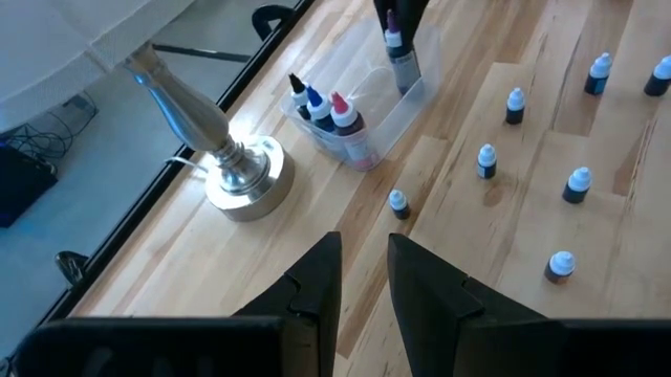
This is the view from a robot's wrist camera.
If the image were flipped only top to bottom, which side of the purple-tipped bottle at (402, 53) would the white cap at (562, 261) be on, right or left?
right
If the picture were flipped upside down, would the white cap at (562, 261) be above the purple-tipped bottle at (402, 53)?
yes
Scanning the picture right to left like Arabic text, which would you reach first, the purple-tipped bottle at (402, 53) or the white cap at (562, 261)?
the white cap
